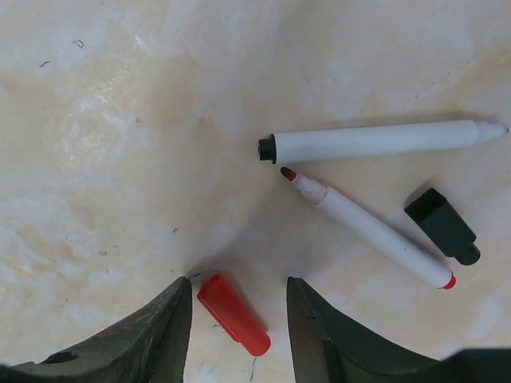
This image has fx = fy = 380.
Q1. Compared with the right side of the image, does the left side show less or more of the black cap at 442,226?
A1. less

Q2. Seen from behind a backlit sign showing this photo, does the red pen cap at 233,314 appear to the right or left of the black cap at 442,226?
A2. right

